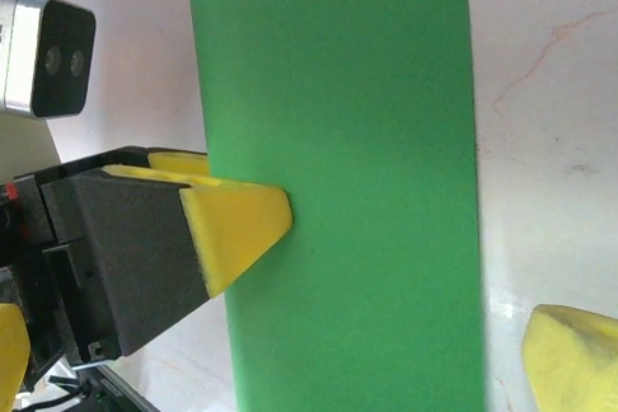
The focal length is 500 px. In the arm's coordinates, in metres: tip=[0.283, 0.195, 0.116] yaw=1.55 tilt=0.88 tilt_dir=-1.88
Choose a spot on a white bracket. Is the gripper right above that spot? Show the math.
White bracket: pixel (0, 145)
Where the gripper would land: (518, 206)
Error right in the picture ≈ -0.137 m
Error up in the picture ≈ 0.013 m
Picture right, in the arm's axes = (cos(yaw), sin(yaw)) = (cos(1.55), sin(1.55)) = (0.021, 1.000)
Picture up, in the arm's axes = (-sin(yaw), cos(yaw)) = (-1.000, 0.021)
Move = error right * picture right + error up * picture up = -0.137 * (0.021, 1.000) + 0.013 * (-1.000, 0.021) = (-0.016, -0.137) m
New position = tip + move = (0.283, 0.195) + (-0.016, -0.137) = (0.267, 0.058) m
Distance to move = sqrt((-0.016)^2 + (-0.137)^2) = 0.138 m
Lined up (within 0.02 m)? 0.138 >= 0.02, so no
